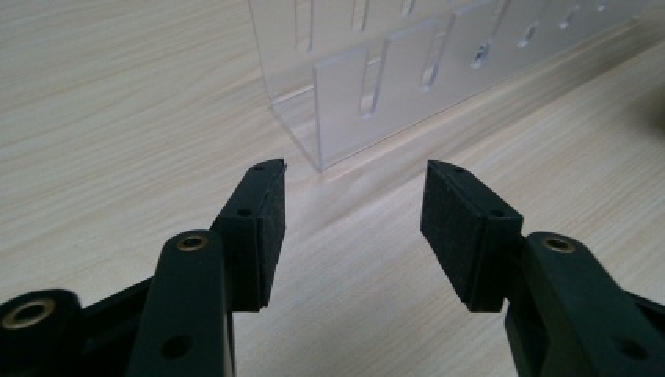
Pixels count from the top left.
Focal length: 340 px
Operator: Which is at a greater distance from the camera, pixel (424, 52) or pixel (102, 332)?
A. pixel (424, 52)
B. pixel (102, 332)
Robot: A.
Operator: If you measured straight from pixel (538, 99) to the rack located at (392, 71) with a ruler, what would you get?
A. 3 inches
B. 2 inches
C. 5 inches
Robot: C.
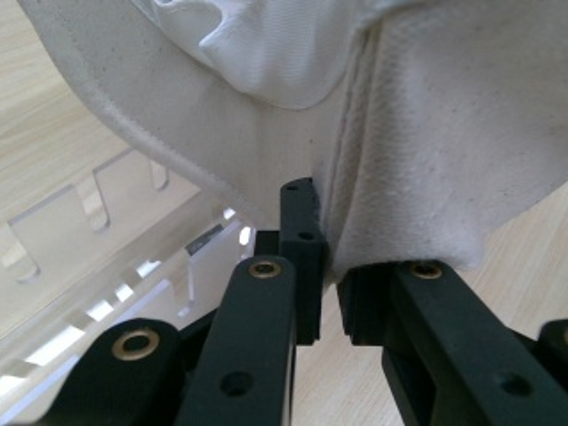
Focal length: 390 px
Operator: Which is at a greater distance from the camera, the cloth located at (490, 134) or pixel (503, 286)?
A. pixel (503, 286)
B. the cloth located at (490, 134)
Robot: A.
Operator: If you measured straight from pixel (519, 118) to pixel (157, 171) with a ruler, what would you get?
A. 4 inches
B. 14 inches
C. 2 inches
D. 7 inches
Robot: D.
